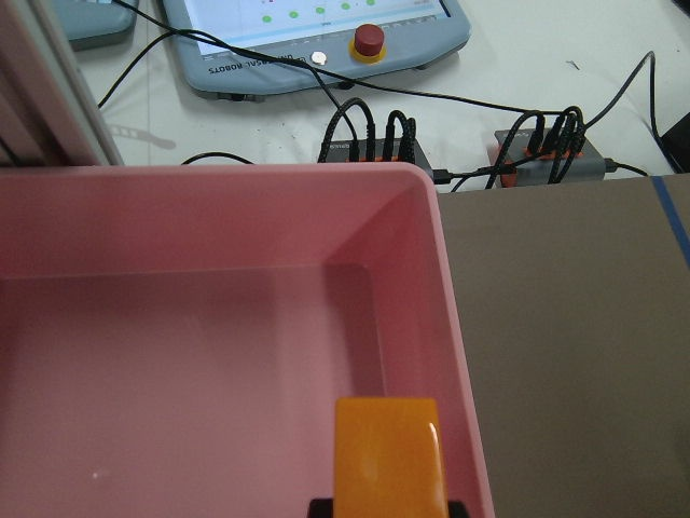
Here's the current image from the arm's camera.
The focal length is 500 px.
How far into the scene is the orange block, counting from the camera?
12.1 centimeters
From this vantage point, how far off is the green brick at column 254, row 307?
not in frame
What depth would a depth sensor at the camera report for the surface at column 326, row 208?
25.1 centimeters
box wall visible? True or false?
true
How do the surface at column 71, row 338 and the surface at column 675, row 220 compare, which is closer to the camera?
the surface at column 71, row 338
